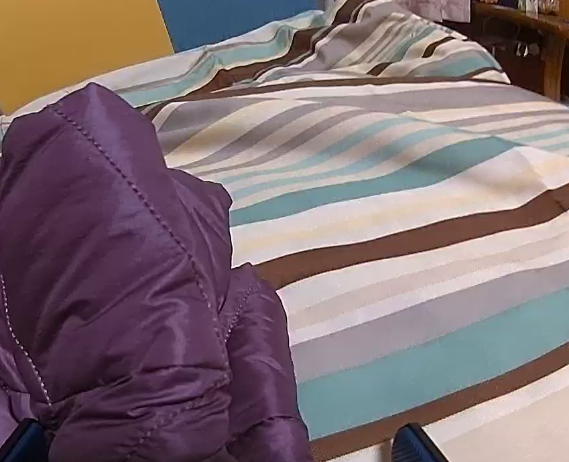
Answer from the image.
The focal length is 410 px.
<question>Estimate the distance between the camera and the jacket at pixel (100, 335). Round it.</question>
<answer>about 0.09 m</answer>
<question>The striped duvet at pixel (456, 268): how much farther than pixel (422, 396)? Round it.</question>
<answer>about 0.05 m</answer>
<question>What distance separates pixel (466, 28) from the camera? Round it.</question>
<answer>about 1.19 m</answer>
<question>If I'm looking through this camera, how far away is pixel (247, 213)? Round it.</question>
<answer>about 0.23 m</answer>
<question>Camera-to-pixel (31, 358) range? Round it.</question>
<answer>about 0.10 m</answer>
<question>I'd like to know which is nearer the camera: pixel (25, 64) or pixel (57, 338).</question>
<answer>pixel (57, 338)</answer>
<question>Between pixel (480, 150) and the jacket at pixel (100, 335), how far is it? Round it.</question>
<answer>about 0.24 m</answer>
